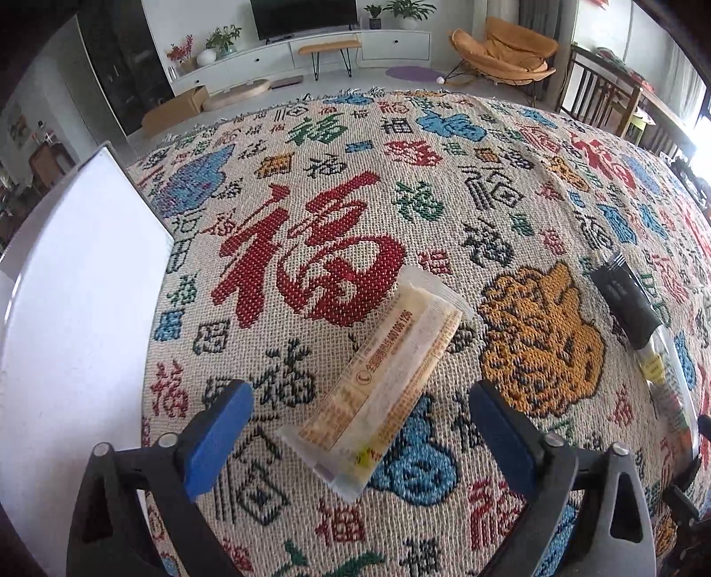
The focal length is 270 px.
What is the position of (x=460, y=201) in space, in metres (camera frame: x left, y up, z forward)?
(-0.070, 0.073, 0.172)

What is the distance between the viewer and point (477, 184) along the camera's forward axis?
182mm

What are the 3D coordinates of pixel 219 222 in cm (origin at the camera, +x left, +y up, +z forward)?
(10.5, 6.2, 18.0)

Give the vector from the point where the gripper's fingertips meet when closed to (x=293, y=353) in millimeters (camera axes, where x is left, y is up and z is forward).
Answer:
(32, 11, 1)

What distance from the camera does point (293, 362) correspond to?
0.129 meters

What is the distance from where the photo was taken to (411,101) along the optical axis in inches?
10.11

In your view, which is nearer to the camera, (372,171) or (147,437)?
(147,437)

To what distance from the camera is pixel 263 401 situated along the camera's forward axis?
121 millimetres

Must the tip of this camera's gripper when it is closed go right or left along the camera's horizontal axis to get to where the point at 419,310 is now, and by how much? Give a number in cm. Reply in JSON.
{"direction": "right", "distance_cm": 2.7}

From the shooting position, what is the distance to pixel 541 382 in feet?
0.380

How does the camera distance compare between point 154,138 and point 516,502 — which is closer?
point 516,502

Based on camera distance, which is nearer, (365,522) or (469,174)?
(365,522)

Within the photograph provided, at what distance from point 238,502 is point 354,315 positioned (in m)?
0.114

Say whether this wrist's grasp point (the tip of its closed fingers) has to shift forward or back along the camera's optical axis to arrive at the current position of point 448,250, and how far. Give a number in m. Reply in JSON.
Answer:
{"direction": "forward", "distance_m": 0.025}

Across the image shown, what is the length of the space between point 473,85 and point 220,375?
2250 millimetres

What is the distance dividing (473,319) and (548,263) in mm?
75

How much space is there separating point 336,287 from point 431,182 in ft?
0.362

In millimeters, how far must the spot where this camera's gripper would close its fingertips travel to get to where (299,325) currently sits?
40

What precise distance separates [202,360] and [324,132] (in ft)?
0.747

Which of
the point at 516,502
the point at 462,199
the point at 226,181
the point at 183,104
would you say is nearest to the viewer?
the point at 516,502

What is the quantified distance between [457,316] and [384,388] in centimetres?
4.8

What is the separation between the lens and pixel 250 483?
0.103 m

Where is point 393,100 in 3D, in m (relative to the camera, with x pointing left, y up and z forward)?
(-0.040, 0.245, 0.258)

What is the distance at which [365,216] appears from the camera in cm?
16.9

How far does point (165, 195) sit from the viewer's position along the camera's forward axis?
0.208 metres

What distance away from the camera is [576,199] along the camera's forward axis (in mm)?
175

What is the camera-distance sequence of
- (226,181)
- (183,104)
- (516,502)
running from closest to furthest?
(516,502) → (226,181) → (183,104)
